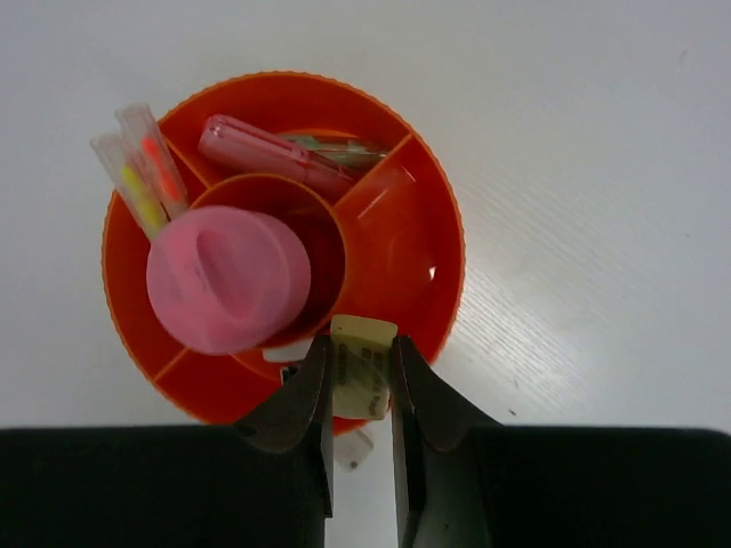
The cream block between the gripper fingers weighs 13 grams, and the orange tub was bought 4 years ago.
For this image, determine the depth of pixel <115, 378>. Measure in mm. Tell me briefly. Answer: Estimated at 284 mm.
How far off is the cream eraser block at <362, 365> from whoever took this picture in mm? Tell me briefly. Answer: Close to 138 mm.
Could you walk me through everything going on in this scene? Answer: A round orange tub with dividers sits on a pale surface, holding a rounded pink object, a translucent pink tube and a few other small items, with two clear tubes containing orange and yellow pieces sticking out at its upper left. Two dark gripper fingers reach in from the bottom with a small cream block between them. A small whitish piece lies just outside the tub near the fingers.
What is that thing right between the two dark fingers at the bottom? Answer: A small cream-coloured block
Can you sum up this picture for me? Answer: A dark two-fingered gripper has a small cream block between its fingers, over the edge of a divided orange tub full of small, mostly pink and clear items.
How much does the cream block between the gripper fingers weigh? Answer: It weighs 13 grams.
Distance to the pink pen at <268, 154> exceeds distance to the point at <226, 277> by how much in mm? Tell me briefly. Answer: by 73 mm
what's the real distance the cream eraser block at <362, 365> to the pink pen at <268, 154>
Measure in mm. Tell me briefly. Answer: Approximately 108 mm.
